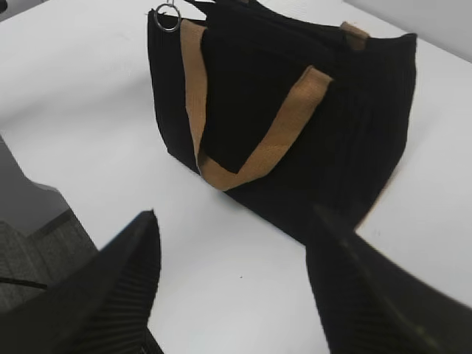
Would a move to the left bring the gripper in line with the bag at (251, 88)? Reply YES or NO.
NO
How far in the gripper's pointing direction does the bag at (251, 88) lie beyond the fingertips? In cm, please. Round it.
23
